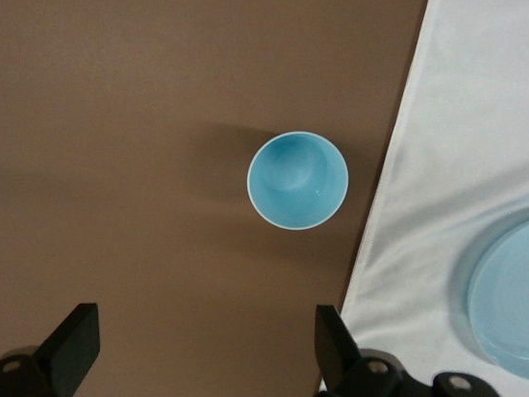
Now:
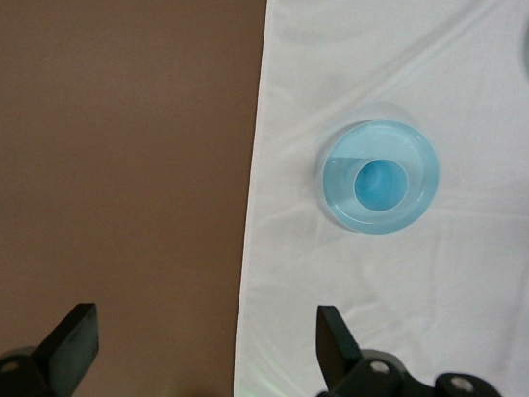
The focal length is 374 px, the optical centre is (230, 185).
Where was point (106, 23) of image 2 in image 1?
[153, 2]
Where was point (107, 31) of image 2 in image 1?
[153, 15]
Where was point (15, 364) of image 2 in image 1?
on the gripper
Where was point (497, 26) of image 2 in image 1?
out of view
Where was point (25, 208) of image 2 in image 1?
out of view
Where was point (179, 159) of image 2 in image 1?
[246, 231]
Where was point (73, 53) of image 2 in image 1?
[93, 46]
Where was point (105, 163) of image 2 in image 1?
[127, 226]
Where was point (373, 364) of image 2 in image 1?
on the gripper
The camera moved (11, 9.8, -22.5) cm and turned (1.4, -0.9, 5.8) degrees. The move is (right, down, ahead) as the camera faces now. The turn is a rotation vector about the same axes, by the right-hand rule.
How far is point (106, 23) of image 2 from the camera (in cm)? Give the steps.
In image 1: (153, 2)
Lens distortion: small
Corrected for the turn = (153, 2) rotated by (-1.4, 0.9, -5.8) degrees = (143, 22)
Disparity in x = 143 - 106 = 37 px
Pixels from centre = 143 - 230 = -87 px
Depth = (focal length · move right - pixels from centre · move ahead) / disparity = (374 · 11 - (-87) · (-22.5)) / 37 = (4114 - 1957.5) / 37 = 2156.5 / 37 = 58.3 cm
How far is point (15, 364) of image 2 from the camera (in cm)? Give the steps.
In image 1: it moves with the camera, so can't triangulate
Depth by eye ≈ 10.5 cm
